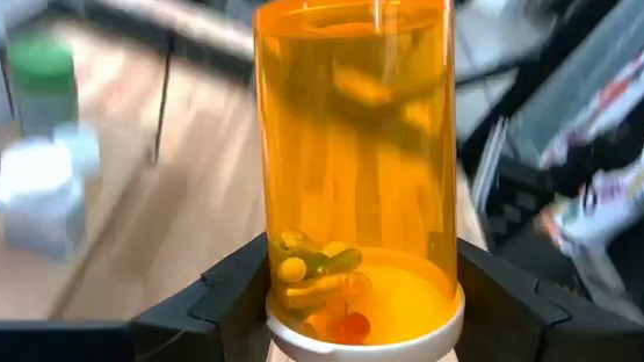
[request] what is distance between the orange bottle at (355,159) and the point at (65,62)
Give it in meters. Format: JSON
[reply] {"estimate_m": 0.345}
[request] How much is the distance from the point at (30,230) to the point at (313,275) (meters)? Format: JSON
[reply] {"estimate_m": 0.286}
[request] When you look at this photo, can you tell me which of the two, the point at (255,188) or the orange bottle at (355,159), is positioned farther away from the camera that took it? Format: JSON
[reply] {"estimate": "point at (255,188)"}
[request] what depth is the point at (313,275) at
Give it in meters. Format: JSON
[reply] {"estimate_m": 0.075}
